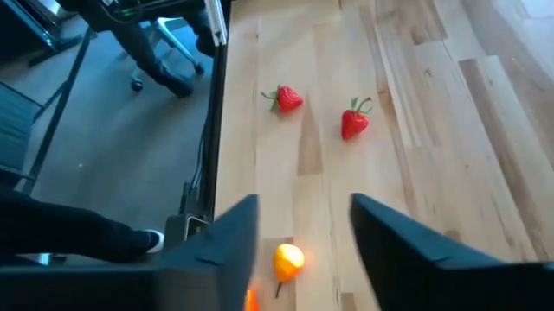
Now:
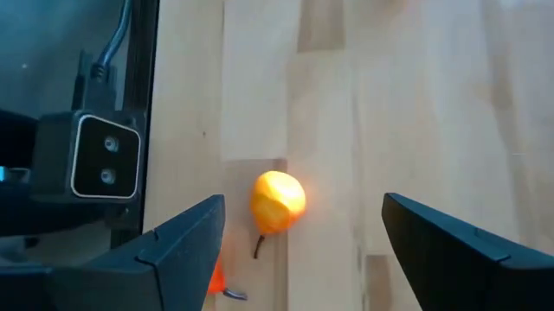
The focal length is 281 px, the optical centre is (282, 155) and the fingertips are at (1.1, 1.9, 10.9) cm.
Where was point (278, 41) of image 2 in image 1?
[286, 170]
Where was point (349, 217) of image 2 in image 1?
[329, 270]
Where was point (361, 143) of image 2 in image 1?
[334, 226]
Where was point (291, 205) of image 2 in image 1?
[296, 263]
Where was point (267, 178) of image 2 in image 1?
[282, 248]
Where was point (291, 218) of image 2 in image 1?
[296, 270]
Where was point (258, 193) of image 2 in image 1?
[277, 257]
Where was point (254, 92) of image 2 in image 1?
[273, 199]
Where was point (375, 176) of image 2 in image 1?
[343, 244]
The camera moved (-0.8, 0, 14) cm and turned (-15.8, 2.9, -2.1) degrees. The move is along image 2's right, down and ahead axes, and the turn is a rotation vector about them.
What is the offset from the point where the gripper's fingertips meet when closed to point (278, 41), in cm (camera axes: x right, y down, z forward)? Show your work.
In image 1: (286, 170)
Lens distortion: small
With the camera's turn undone = (286, 170) rotated by (15.8, -2.9, 2.1) degrees = (272, 91)
Disparity in y = 91 - 41 = 50 px
Pixels from centre = 91 - 155 = -64 px
Depth = (focal length * move down - pixels from centre * move ahead) / disparity = (281 * 0 - (-64) * 14) / 50 = (0 - (-896)) / 50 = 896 / 50 = 17.9 cm
Right of the camera = (x - centre x) * depth / focal length = (278 - 282) * 17.9 / 281 = -0.3 cm
Down from the camera = (y - centre y) * depth / focal length = (41 - 155) * 17.9 / 281 = -7.3 cm
From the fingertips = (right, down, depth) - fingertips = (-0.3, -7.3, 17.9) - (1.1, 1.9, 10.9) = (-1.4, -9.2, 7.0) cm
Would the fingertips close on that exact spot? no
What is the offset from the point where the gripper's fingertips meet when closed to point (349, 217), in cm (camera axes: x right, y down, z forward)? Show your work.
In image 1: (329, 270)
Lens distortion: small
With the camera's turn undone = (329, 270) rotated by (15.8, -2.9, 2.1) degrees = (309, 188)
Disparity in x = 309 - 349 = -40 px
Pixels from centre = 309 - 282 = 27 px
Depth = (focal length * move right - pixels from centre * move ahead) / disparity = (281 * (-0.8) - 27 * 14) / (-40) = (-224.8 - 378) / (-40) = -602.8 / (-40) = 15.1 cm
Right of the camera = (x - centre x) * depth / focal length = (349 - 282) * 15.1 / 281 = 3.6 cm
Down from the camera = (y - centre y) * depth / focal length = (217 - 155) * 15.1 / 281 = 3.3 cm
From the fingertips = (right, down, depth) - fingertips = (3.6, 3.3, 15.1) - (1.1, 1.9, 10.9) = (2.5, 1.4, 4.2) cm
Would the fingertips close on that exact spot? no
